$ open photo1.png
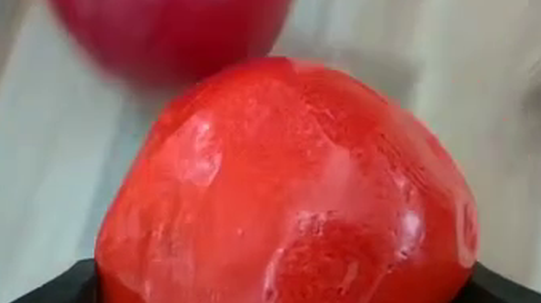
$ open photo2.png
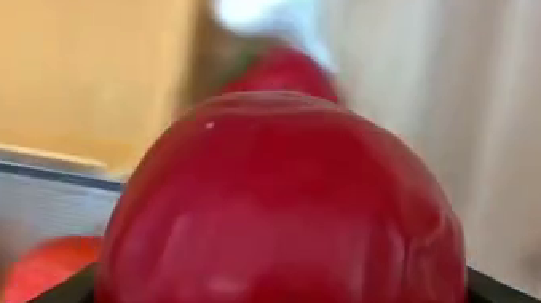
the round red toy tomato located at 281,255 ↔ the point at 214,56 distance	217mm
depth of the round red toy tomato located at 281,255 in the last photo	69mm
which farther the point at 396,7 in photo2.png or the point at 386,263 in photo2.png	the point at 396,7 in photo2.png
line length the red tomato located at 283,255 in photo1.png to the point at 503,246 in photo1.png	101mm
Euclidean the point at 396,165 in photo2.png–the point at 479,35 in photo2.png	232mm
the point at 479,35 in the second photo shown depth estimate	286mm
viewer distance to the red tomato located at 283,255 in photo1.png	78mm
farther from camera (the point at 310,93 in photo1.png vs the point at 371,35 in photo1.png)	the point at 371,35 in photo1.png
